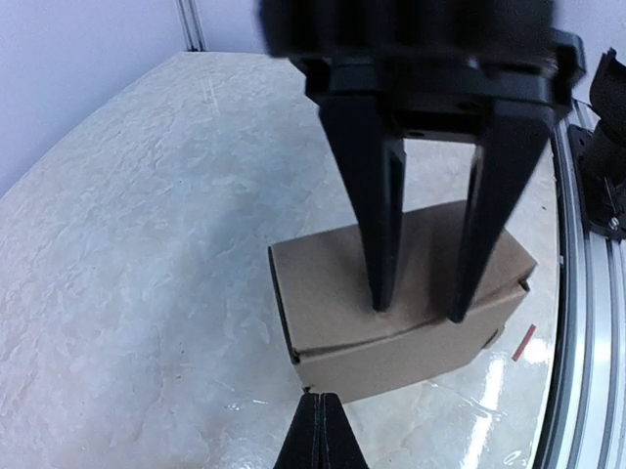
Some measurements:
Which is closer to where the photo was taken from, the spot at pixel 195,155 or the spot at pixel 428,362? Answer: Should be the spot at pixel 428,362.
The spot at pixel 499,214 — depth? Round it. Answer: I'd estimate 10 centimetres.
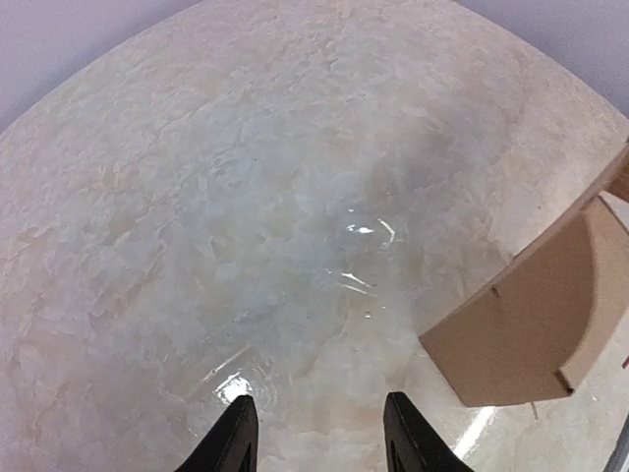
Which is closer to where the photo was taken from, the spot at pixel 449,223 or the spot at pixel 122,344? Answer: Should be the spot at pixel 122,344.
The spot at pixel 229,50 — depth? Round it. Answer: I'd estimate 35 centimetres.
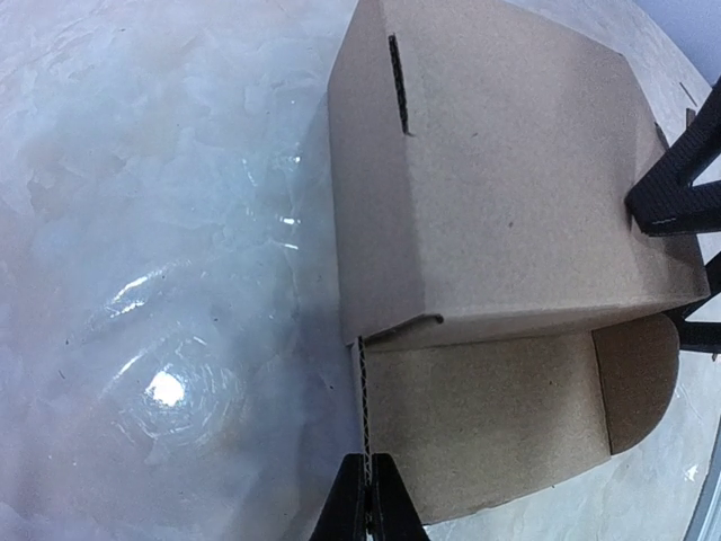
Which is closer to where the photo was taken from, the spot at pixel 448,241 or the spot at pixel 522,364? Answer: Should be the spot at pixel 448,241.
The spot at pixel 345,189 — depth? Round it. Answer: I'd estimate 12 centimetres.
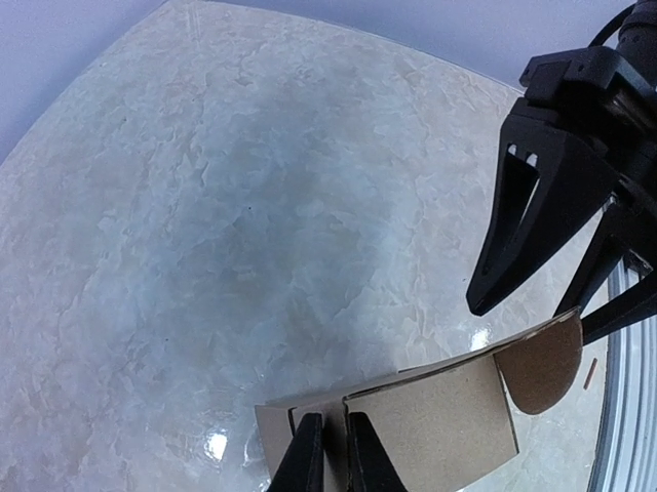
Which is closer to where the photo was taken from, the spot at pixel 381,113 or the spot at pixel 77,194? Answer: Should be the spot at pixel 77,194.
The spot at pixel 162,157 — depth? Round it. Answer: I'd estimate 32 centimetres.
